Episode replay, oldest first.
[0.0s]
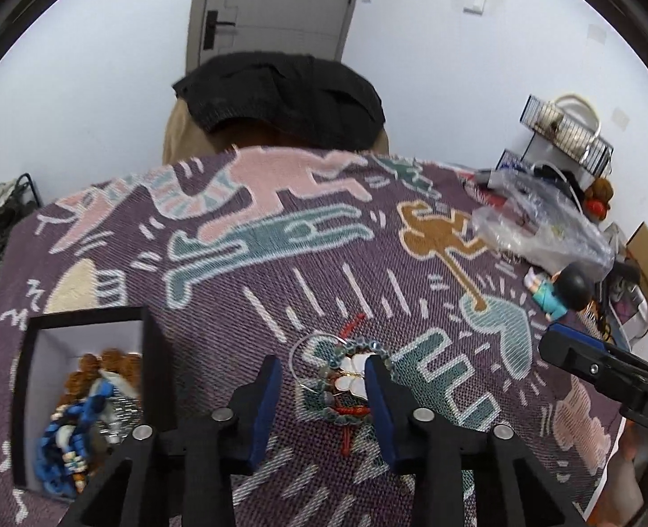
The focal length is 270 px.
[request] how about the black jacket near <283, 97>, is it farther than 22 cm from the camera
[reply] Yes.
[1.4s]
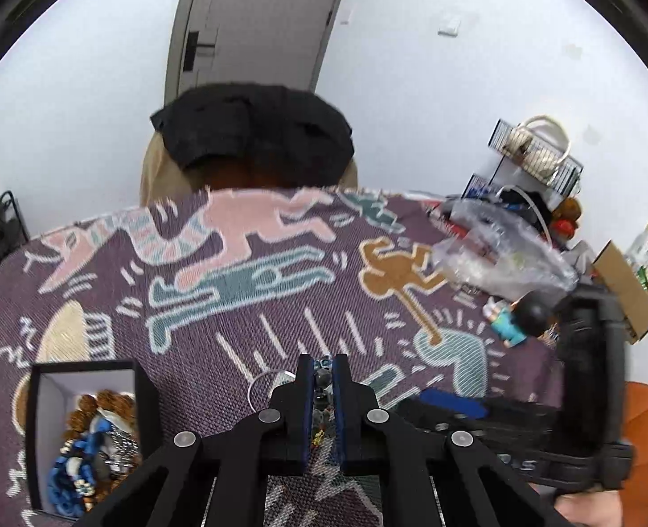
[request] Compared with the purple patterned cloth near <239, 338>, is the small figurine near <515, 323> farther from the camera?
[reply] Yes.
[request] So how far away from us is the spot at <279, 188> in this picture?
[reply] 64 cm.
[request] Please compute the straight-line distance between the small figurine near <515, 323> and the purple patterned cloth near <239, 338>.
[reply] 35 cm.
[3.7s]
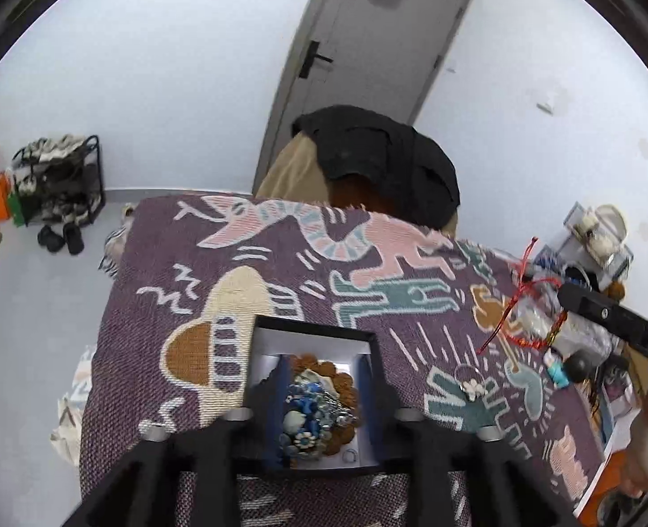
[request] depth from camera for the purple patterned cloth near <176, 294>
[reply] 25 cm.
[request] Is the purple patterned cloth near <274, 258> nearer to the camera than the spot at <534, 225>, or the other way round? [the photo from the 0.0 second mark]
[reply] The purple patterned cloth near <274, 258>.
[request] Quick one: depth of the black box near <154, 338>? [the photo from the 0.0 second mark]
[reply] 13 cm.
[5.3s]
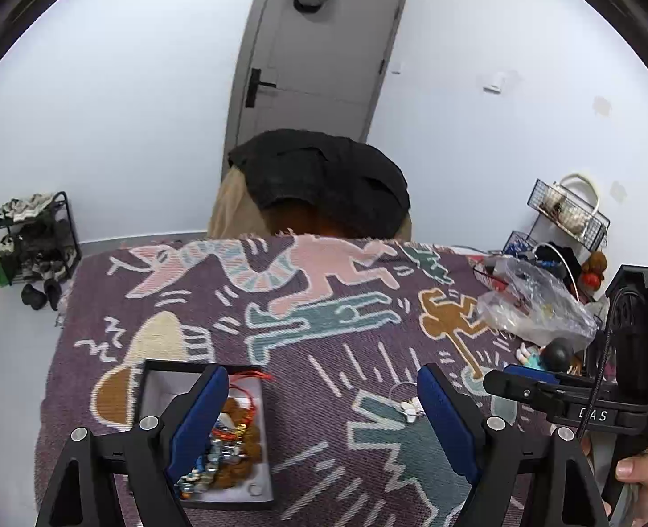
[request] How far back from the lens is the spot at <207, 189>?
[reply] 151 cm.
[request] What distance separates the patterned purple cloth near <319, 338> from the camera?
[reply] 33 cm.
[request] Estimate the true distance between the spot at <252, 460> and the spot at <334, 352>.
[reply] 16 cm.
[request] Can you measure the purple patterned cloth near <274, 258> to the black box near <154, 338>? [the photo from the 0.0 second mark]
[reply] 14 cm.
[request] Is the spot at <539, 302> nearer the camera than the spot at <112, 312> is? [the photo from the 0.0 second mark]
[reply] No.
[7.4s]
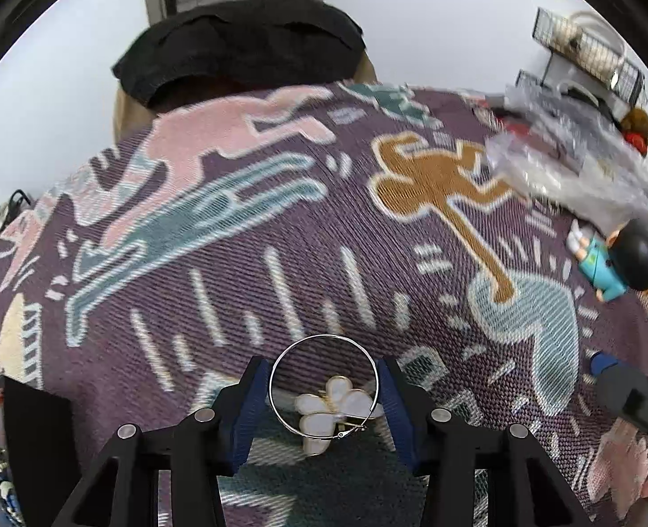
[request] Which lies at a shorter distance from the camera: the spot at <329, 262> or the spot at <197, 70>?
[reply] The spot at <329, 262>.
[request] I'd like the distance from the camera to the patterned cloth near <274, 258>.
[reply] 17 cm.
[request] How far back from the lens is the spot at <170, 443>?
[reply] 6 cm.
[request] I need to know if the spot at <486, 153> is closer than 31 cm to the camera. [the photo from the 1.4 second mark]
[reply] No.
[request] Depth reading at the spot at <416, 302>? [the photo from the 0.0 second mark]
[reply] 25 cm.
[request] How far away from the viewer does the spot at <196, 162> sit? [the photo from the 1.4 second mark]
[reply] 47 cm.
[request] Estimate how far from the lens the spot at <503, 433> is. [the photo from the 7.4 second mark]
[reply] 6 cm.
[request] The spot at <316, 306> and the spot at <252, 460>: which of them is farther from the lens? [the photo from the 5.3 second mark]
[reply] The spot at <316, 306>.
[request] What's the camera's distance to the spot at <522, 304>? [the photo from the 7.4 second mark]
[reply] 15 cm.
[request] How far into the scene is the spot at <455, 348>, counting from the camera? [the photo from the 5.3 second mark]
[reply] 36 cm.
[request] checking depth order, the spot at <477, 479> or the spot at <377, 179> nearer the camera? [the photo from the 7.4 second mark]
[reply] The spot at <477, 479>.
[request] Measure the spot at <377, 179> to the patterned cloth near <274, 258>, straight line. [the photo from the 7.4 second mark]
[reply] 11 cm.
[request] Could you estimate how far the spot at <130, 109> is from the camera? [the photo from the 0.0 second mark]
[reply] 100 cm.
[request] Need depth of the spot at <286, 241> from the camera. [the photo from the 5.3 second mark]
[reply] 44 cm.
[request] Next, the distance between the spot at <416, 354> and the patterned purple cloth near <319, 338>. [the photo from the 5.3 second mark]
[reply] 13 cm.
